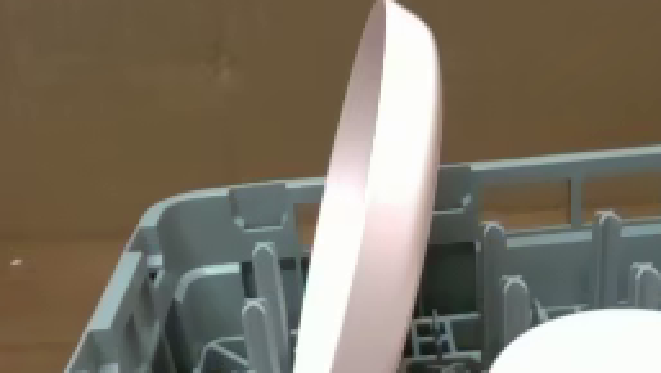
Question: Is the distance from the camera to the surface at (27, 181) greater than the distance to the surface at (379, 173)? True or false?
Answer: True

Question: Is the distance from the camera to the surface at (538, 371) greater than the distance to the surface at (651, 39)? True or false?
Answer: False

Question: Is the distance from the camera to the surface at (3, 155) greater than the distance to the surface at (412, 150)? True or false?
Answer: True

